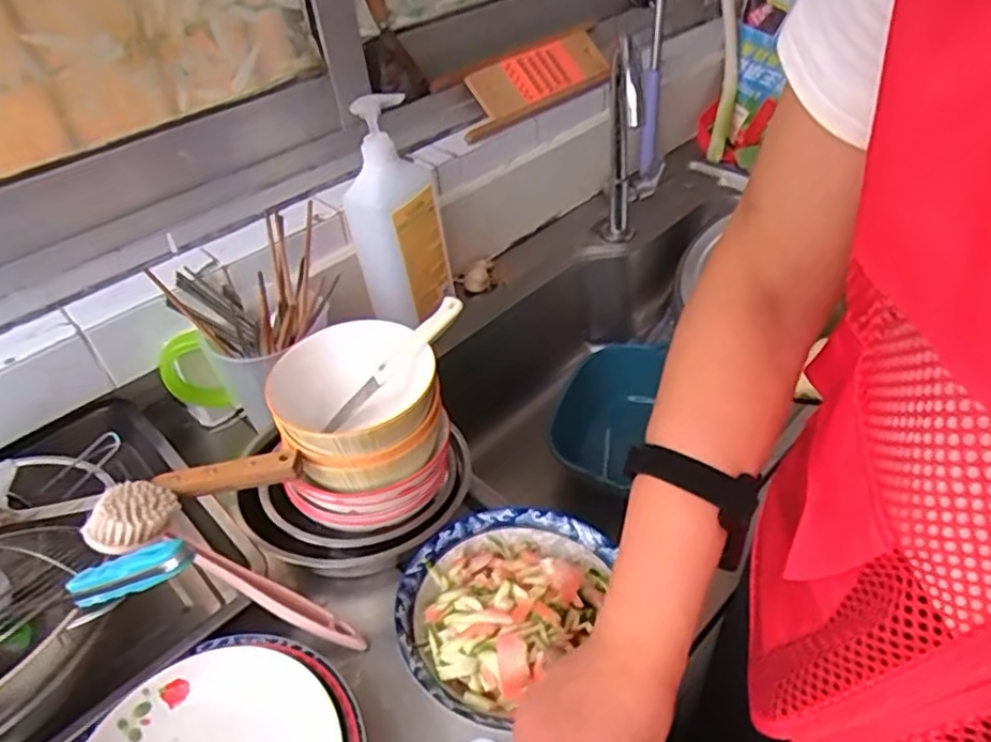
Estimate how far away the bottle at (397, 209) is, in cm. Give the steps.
Edges: (370, 94), (412, 328)
True size ~ 28.0 cm
Size in the image = sqrt((412 - 370)**2 + (328 - 94)**2) = 238 px
Focal length ~ 690 px
Distance from the camera = focal length * true size / size in the image = 690 * 28.0 / 238 = 81.2 cm
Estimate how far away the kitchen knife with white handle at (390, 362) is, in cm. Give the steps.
Edges: (460, 299), (327, 433)
True size ~ 17.2 cm
Size in the image = sqrt((460 - 327)**2 + (433 - 299)**2) = 189 px
Distance from the camera = focal length * true size / size in the image = 690 * 17.2 / 189 = 62.8 cm
